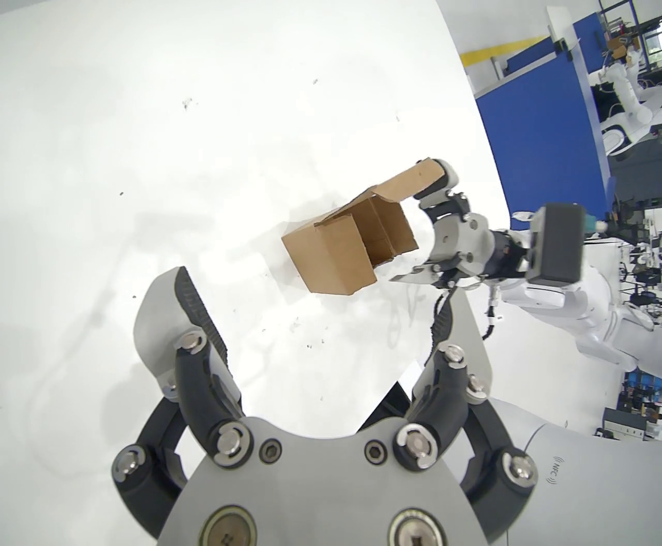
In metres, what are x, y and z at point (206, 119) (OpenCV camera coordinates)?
(-0.123, -0.169, 0.253)

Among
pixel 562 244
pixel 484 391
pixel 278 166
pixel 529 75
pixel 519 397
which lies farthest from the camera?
pixel 519 397

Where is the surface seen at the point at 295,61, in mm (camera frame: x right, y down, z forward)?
(-35, -282, 308)

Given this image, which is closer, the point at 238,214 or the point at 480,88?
the point at 238,214

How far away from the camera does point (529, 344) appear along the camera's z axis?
8.204 feet

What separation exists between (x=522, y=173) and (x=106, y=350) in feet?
4.492

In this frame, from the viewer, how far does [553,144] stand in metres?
0.842

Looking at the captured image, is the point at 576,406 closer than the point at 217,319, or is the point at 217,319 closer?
the point at 217,319

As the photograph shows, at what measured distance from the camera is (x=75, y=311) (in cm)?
19.8

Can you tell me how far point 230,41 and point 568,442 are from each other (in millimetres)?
679

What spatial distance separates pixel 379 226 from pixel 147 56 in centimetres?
29.1

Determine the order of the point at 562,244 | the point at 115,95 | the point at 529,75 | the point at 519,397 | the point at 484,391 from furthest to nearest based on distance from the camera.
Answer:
the point at 519,397 > the point at 529,75 > the point at 115,95 > the point at 562,244 > the point at 484,391

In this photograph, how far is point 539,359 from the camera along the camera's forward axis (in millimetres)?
2656

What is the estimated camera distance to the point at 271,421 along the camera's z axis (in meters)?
0.291

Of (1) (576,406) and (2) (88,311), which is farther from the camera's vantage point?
(1) (576,406)

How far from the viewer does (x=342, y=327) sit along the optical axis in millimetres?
346

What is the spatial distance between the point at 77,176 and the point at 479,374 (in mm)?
312

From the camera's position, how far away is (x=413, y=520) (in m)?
0.047

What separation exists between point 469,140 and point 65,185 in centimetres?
67.4

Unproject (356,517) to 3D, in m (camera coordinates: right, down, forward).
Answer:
(0.007, 0.048, 0.047)

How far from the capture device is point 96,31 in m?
0.197

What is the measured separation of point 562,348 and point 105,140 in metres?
4.551

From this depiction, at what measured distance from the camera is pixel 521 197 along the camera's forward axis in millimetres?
1030
